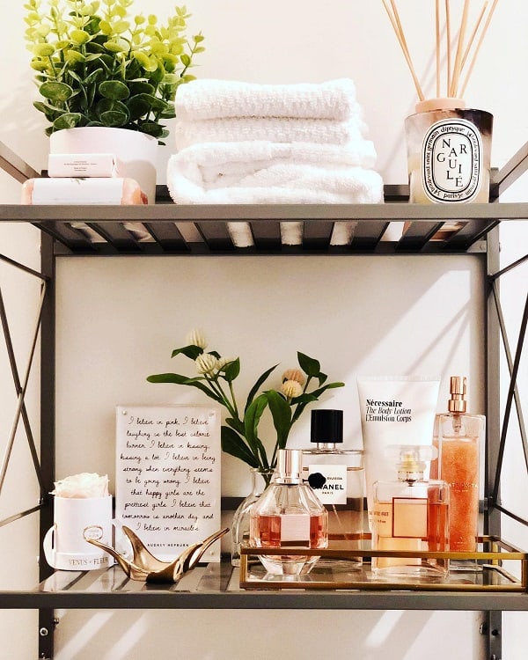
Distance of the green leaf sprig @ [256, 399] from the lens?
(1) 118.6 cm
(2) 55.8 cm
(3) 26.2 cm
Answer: (1)
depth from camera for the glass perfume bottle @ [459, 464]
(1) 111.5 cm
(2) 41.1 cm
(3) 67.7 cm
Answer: (1)
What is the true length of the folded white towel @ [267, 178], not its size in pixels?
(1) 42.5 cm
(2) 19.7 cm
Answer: (2)
